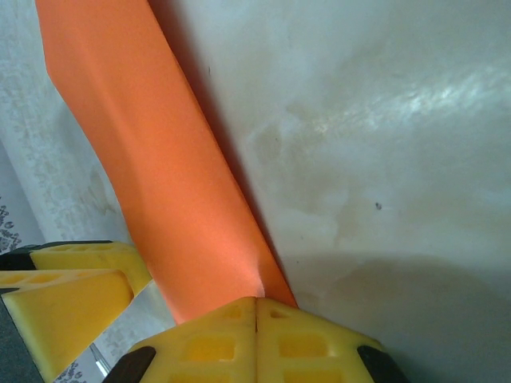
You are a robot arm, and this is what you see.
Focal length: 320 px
Relative to the gripper, how far over to the left or right is the orange paper at column 114, row 69?
Estimate: 4.6 cm to the left.
What advance is still needed to bring the fingertips level with the orange paper at column 114, row 69?
Still 4.0 cm.
